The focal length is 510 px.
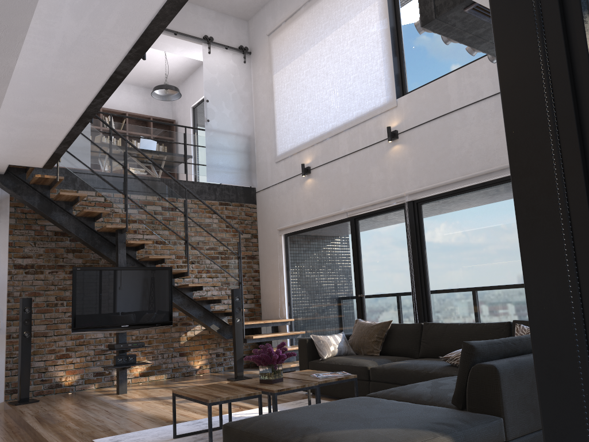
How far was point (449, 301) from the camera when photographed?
18.0 ft

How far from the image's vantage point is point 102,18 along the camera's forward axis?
3012 mm

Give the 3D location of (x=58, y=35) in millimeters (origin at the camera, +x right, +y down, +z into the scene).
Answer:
(-1463, -1197, 3168)

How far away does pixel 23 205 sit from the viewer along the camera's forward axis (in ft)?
21.5

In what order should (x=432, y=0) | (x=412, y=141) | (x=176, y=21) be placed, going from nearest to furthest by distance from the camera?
(x=432, y=0) → (x=412, y=141) → (x=176, y=21)

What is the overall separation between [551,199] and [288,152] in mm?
7091

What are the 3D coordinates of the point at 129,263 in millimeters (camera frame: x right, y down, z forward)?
(-2184, 456, 6758)

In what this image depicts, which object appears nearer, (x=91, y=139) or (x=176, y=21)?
(x=91, y=139)

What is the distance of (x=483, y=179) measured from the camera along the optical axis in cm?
509

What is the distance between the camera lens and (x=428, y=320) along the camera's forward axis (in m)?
5.67

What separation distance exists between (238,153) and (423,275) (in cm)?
406

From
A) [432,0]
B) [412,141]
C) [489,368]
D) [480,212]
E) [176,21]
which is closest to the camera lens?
[489,368]

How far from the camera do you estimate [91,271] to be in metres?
5.99

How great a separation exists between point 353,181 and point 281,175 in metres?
1.70

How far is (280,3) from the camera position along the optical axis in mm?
8285

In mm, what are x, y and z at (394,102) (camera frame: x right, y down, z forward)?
(1199, -1515, 6129)

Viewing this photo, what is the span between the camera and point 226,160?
8.34 metres

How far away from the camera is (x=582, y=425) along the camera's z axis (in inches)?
34.1

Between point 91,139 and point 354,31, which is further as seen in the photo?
point 354,31

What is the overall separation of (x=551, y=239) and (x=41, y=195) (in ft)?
21.1

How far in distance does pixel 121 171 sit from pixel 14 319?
2.24 metres

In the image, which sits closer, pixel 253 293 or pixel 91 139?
pixel 91 139

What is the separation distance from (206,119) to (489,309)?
5282 millimetres
